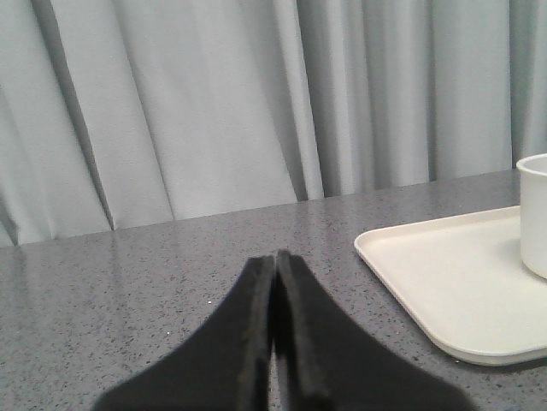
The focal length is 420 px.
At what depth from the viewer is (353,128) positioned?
2.135 feet

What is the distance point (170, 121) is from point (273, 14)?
0.703ft

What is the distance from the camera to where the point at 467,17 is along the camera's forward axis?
628mm

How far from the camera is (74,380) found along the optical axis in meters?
0.290

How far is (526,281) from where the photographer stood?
0.332m

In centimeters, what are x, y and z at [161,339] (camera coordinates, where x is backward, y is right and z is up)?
(-32.6, -8.7, -11.8)

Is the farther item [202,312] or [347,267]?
[347,267]

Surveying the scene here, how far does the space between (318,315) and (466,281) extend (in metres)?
0.305

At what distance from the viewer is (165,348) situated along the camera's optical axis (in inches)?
12.30

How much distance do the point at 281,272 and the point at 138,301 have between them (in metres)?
0.323

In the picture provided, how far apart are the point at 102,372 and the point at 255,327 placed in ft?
0.876

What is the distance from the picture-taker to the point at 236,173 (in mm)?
628

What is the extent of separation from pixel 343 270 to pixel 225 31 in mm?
368

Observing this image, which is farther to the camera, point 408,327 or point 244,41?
point 244,41

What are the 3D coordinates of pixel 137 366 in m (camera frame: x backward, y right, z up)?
(-0.297, -0.096, -0.126)

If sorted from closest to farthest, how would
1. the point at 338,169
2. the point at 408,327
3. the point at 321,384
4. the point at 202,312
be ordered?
1. the point at 321,384
2. the point at 408,327
3. the point at 202,312
4. the point at 338,169

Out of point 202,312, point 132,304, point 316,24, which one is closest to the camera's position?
point 202,312

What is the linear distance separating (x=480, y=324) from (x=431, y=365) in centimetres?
5.5

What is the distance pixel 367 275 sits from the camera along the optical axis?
381mm

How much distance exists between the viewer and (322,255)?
438 mm

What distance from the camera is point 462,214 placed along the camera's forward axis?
0.502 meters

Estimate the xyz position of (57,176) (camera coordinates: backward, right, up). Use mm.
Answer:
(-590, -303, 13)

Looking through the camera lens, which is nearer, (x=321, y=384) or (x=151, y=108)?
(x=321, y=384)
